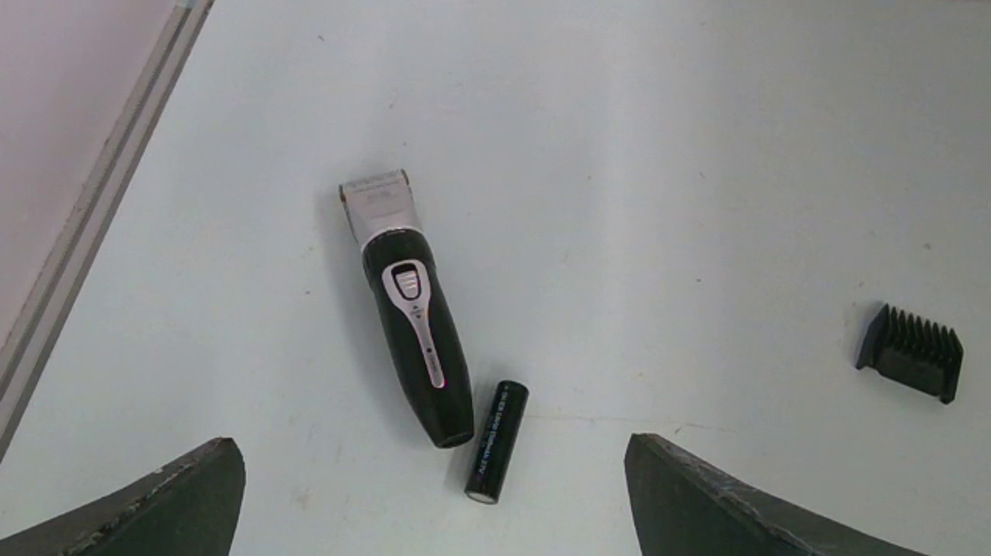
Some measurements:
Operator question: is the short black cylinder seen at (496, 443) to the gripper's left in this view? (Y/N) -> N
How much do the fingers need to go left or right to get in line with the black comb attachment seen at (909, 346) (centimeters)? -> 26.7cm to the right
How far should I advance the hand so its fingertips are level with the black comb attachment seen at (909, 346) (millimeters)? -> 170mm
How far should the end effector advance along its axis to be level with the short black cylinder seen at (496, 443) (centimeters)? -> 11.5cm
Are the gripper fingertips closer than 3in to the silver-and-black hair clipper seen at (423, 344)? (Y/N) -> N
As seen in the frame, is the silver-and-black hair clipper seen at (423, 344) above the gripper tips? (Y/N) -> Y
